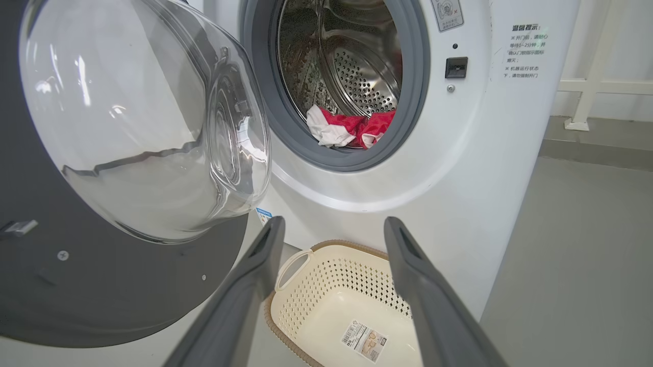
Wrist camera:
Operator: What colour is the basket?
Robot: The basket is cream.
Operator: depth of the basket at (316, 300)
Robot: It's about 23.5 inches away.
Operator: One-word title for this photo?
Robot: Laundry
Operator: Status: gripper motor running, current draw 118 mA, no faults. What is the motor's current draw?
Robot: 118 mA
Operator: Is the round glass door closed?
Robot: No, it's open.
